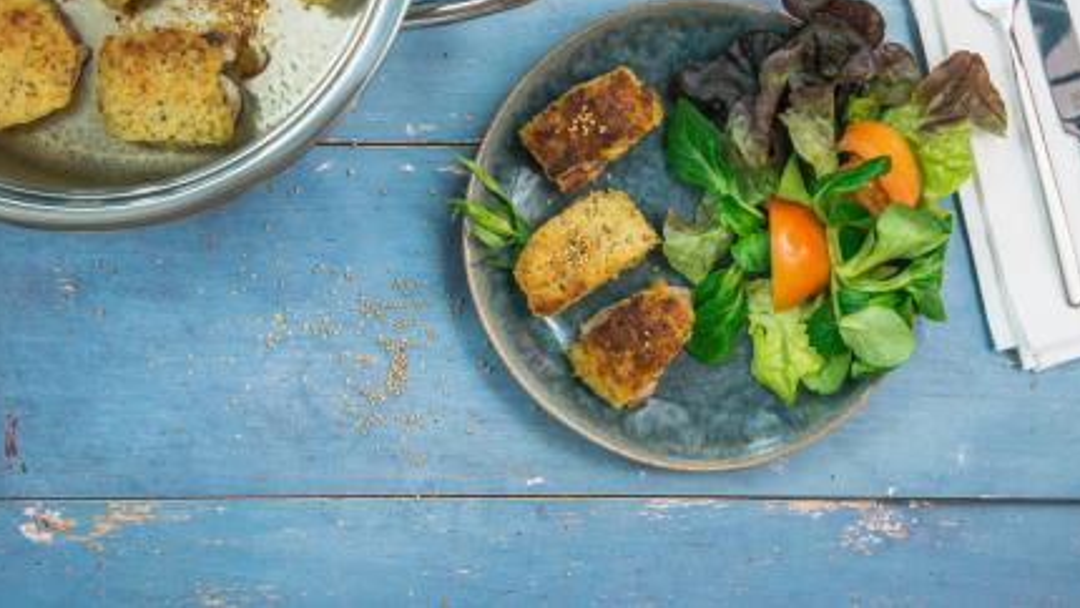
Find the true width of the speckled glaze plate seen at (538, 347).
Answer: roughly 211 millimeters
